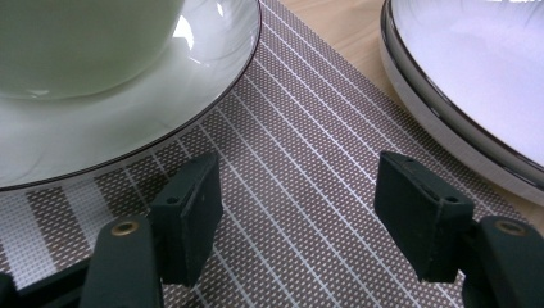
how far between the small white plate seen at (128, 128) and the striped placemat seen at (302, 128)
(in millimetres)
83
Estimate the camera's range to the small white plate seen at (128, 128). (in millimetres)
128
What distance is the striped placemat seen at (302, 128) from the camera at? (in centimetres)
14.4
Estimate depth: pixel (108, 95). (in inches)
5.2
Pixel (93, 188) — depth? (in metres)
0.115
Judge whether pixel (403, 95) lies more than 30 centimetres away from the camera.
no
